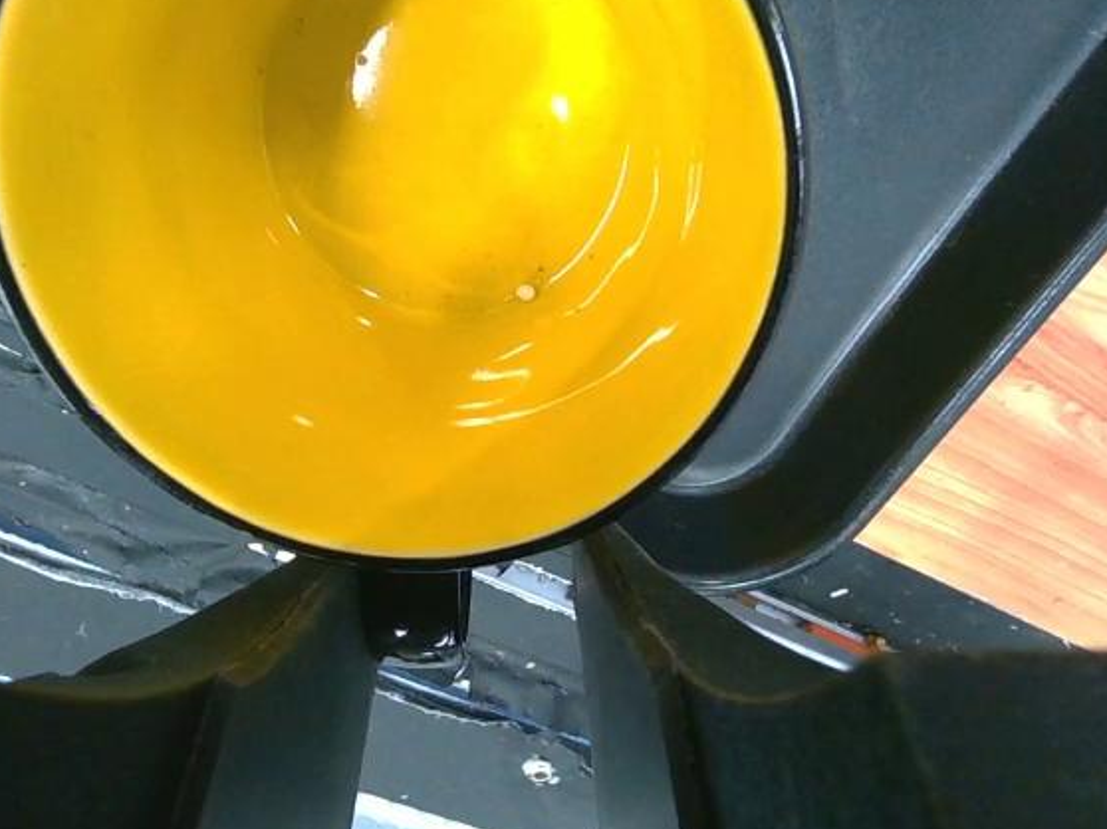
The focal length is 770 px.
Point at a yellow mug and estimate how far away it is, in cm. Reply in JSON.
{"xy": [381, 233], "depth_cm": 13.4}
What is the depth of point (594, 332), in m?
0.12
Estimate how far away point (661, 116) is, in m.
0.11
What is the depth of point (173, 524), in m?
0.20
